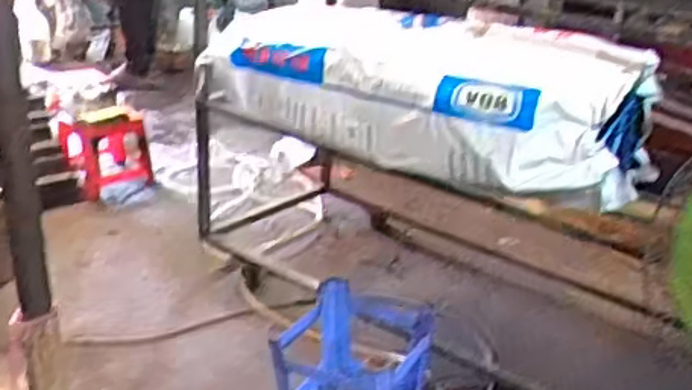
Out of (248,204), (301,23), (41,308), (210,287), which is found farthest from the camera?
(248,204)

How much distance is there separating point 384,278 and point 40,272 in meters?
1.041

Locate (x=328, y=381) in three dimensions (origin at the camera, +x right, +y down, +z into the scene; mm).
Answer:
(-40, 425, 1965)

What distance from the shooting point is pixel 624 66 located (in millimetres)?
1531

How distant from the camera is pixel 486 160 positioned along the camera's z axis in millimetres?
1661

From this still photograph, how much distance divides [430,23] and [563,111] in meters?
0.368

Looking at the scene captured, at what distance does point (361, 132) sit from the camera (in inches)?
73.28

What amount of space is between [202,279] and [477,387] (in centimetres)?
100.3

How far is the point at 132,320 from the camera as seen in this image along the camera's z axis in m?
2.216

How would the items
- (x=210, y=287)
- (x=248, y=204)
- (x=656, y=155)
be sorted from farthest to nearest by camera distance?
1. (x=248, y=204)
2. (x=210, y=287)
3. (x=656, y=155)

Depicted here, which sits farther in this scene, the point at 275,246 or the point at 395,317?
the point at 275,246

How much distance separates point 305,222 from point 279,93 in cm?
86.9

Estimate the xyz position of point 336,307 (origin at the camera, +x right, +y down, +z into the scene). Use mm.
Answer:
(-22, 255, 1958)

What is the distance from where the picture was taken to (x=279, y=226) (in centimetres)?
277.3

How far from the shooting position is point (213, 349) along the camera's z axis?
2.028 meters

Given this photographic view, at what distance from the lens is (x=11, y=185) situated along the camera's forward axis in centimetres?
154.7

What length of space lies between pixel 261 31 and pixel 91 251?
1160mm

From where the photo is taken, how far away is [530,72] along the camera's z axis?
64.31 inches

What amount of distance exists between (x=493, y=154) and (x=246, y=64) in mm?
661

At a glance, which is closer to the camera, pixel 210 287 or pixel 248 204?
pixel 210 287

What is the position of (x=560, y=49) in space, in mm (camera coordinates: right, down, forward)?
(412, -280, 1645)

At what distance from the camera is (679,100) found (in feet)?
7.331

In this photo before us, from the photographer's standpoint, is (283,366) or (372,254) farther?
(372,254)
